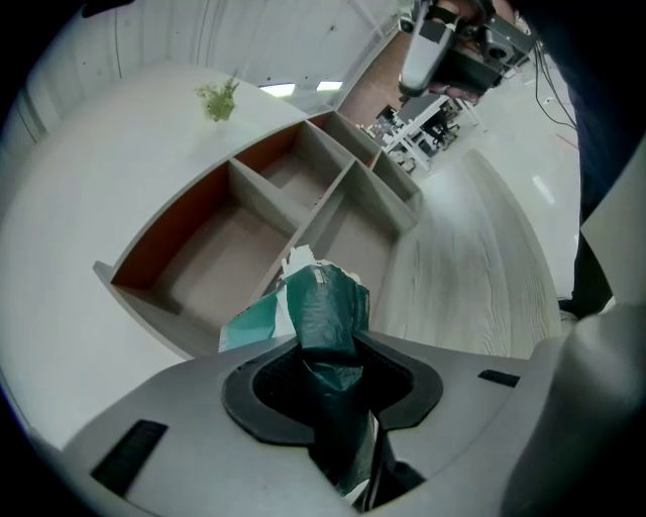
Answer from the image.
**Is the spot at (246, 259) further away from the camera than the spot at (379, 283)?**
No.

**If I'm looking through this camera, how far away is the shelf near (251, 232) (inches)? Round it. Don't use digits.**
Fourteen inches.

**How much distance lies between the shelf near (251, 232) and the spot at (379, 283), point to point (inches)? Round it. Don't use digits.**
Seventeen inches.

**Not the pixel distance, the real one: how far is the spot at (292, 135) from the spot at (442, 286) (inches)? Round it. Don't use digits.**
Twenty-four inches.

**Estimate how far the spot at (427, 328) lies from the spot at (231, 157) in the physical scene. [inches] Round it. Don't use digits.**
Twenty-two inches.

